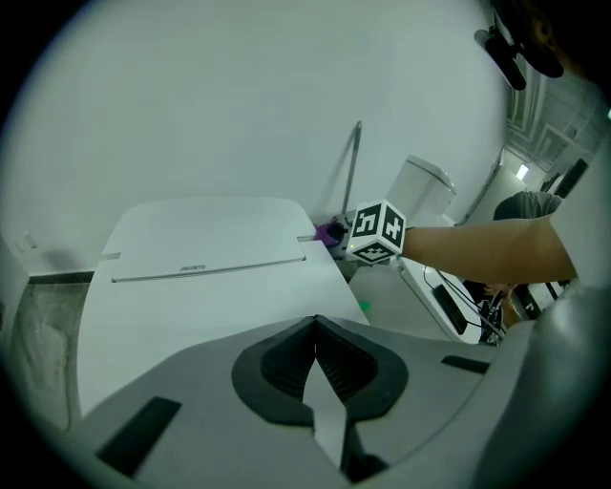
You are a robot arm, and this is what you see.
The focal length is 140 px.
dist the lid near (190, 286) to pixel (356, 223) ... 25.2 cm
lens-to-pixel (307, 219) distance ... 31.9 cm
the lid near (190, 286) depth value ... 14.8 cm
measured depth of pixel (245, 183) ... 48.1 cm
lens-to-pixel (191, 159) distance ... 34.6 cm
